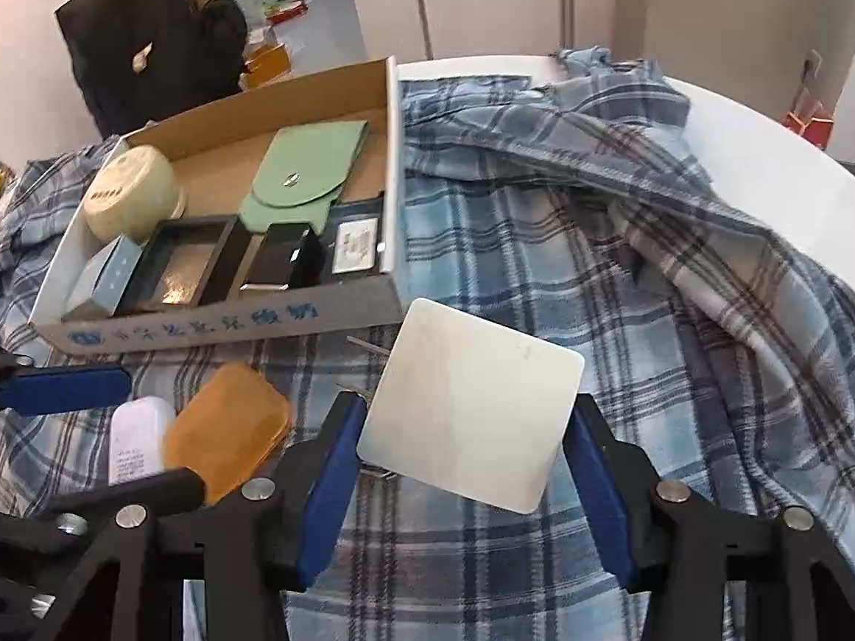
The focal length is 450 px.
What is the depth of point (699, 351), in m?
0.179
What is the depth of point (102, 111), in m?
1.116
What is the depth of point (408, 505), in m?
0.159
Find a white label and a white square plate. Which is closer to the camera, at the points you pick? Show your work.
White label: pixel (357, 237), depth ≈ 21.7 cm
White square plate: pixel (471, 404), depth ≈ 10.8 cm
Comparison: 10.8 < 21.7
Closer: white square plate
